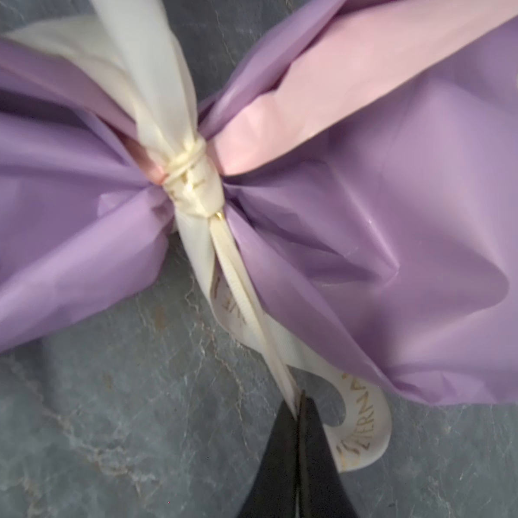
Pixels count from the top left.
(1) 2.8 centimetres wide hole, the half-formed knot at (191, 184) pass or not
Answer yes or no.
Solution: Yes
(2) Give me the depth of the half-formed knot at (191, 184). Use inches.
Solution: Roughly 3.0 inches
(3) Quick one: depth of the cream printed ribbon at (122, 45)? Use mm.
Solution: Roughly 63 millimetres
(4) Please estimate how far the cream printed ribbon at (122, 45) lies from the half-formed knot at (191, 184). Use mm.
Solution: Roughly 31 millimetres
